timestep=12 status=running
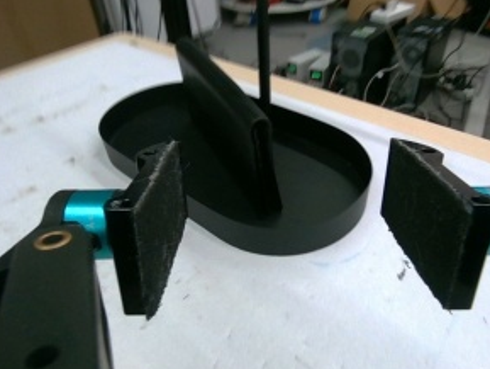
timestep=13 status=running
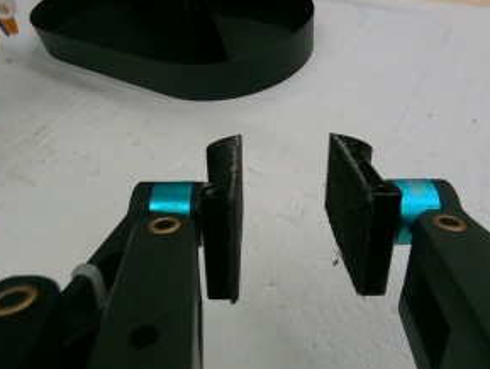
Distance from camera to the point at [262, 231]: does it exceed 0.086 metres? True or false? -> True
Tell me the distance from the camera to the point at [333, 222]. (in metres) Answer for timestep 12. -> 0.262 metres
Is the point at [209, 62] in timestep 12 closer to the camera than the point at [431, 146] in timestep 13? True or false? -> False
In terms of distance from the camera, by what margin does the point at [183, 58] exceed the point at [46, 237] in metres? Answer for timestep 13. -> 0.116 metres
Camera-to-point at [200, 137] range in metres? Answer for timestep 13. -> 0.249 metres
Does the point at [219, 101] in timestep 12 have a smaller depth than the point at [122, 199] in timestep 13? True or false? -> False
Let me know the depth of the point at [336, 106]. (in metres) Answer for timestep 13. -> 0.251 metres
